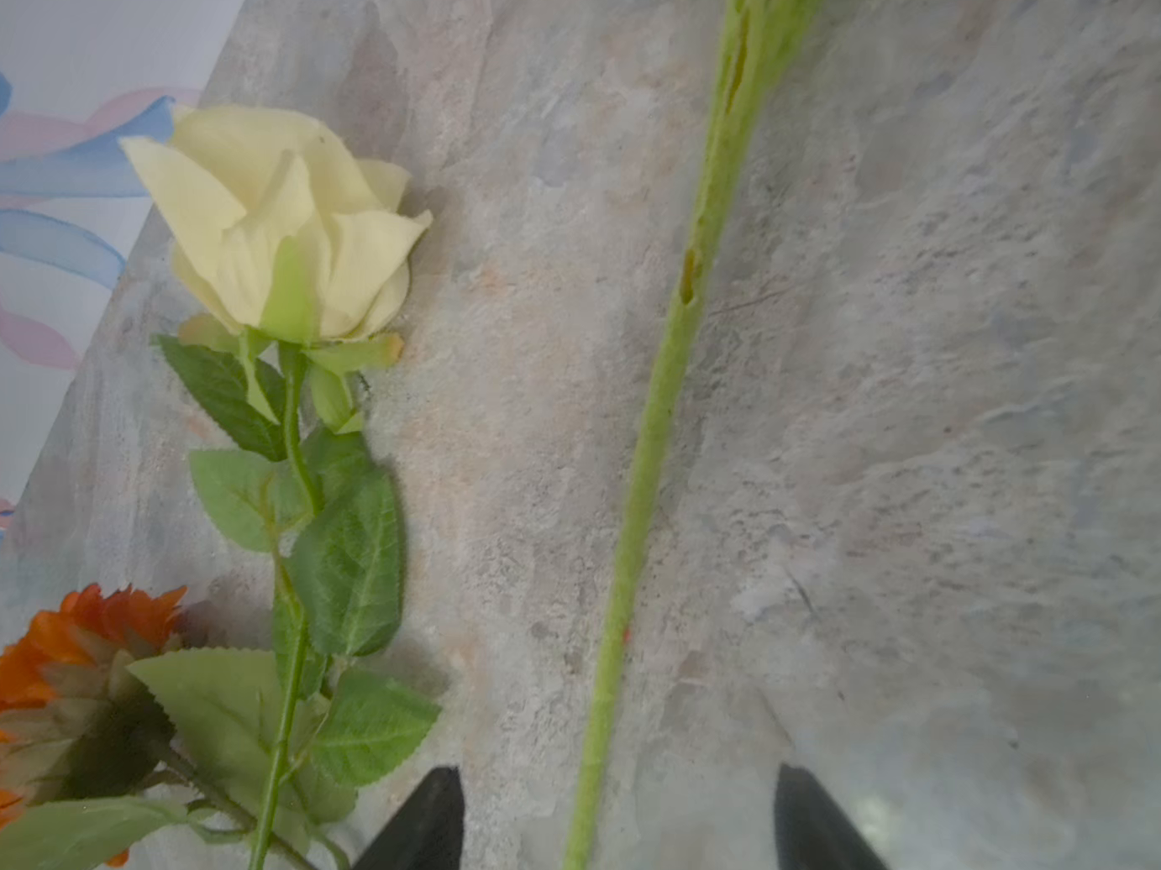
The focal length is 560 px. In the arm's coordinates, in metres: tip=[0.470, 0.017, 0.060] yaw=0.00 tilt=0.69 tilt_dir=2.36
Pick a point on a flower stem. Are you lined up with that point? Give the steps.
Flower stem: at (294, 364)
Going straight down, the gripper lands at: (723, 710)
Offset right in the image ≈ -0.133 m
Offset up in the image ≈ 0.084 m
Image right, in the arm's axes = (cos(yaw), sin(yaw)) = (cos(0.00), sin(0.00)) = (1.000, 0.000)
Image up, in the arm's axes = (-sin(yaw), cos(yaw)) = (0.000, 1.000)
Move = offset right × image right + offset up × image up = -0.133 × (1.000, 0.000) + 0.084 × (0.000, 1.000) = (-0.133, 0.084) m
Goal = tip + move = (0.470, 0.017) + (-0.133, 0.084) = (0.337, 0.101) m
Distance to move = √((-0.133)² + 0.084²) = 0.157 m
Lined up (within 0.02 m)? 0.157 ≥ 0.02, so no
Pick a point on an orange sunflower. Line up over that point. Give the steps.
Orange sunflower: at (53, 731)
Going straight down, the gripper lands at: (723, 710)
Offset right in the image ≈ -0.238 m
Offset up in the image ≈ -0.038 m
Image right, in the arm's axes = (cos(yaw), sin(yaw)) = (cos(0.00), sin(0.00)) = (1.000, 0.000)
Image up, in the arm's axes = (-sin(yaw), cos(yaw)) = (0.000, 1.000)
Move = offset right × image right + offset up × image up = -0.238 × (1.000, 0.000) + (-0.038) × (0.000, 1.000) = (-0.238, -0.038) m
Goal = tip + move = (0.470, 0.017) + (-0.238, -0.038) = (0.232, -0.021) m
Distance to move = √((-0.238)² + (-0.038)²) = 0.241 m
Lined up before moving (within 0.02 m)? 0.241 ≥ 0.02, so no
